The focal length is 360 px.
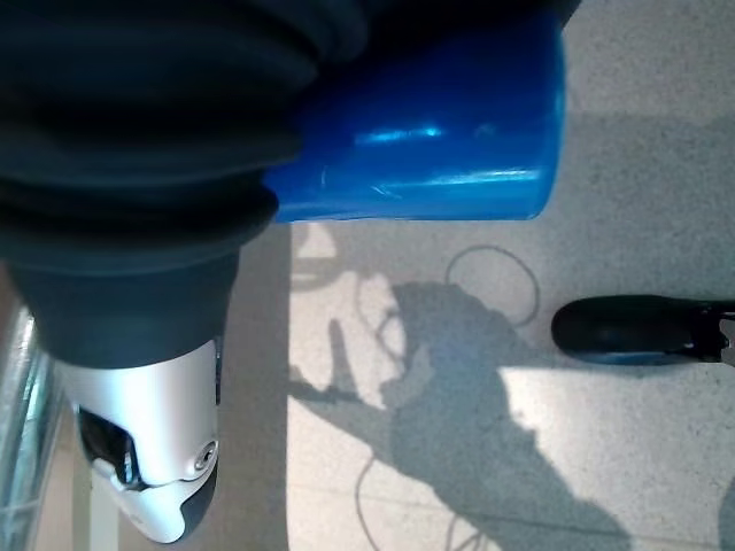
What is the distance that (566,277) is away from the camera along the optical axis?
1.315 feet

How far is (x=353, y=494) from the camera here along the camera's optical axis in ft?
1.439

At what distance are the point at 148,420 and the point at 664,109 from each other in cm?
52.4

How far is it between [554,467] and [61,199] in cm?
47.9

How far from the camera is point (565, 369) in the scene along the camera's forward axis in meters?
0.400

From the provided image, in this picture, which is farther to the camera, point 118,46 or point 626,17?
point 626,17

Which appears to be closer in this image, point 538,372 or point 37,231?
point 37,231

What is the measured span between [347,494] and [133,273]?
448 millimetres

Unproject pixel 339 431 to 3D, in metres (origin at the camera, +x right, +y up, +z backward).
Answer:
(-0.014, -0.168, -0.442)

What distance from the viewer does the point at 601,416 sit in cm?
39.1

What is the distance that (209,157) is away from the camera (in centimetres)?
6.2

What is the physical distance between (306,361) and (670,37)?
532mm

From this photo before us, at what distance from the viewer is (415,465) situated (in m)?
0.425

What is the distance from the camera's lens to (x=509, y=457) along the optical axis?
40.7cm

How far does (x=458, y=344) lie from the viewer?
421 millimetres

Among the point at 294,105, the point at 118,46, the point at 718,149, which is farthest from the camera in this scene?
the point at 718,149

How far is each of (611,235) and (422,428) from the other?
0.973 feet

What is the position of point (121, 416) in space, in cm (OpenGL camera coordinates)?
(-6.0, -3.2, -9.5)

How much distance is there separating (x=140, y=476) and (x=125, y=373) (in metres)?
0.052

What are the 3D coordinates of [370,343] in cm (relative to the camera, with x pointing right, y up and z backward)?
(2.4, -6.1, -43.7)

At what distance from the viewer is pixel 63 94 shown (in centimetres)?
5.2

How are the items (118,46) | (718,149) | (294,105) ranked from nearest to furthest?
1. (118,46)
2. (294,105)
3. (718,149)

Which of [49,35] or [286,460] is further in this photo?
[286,460]
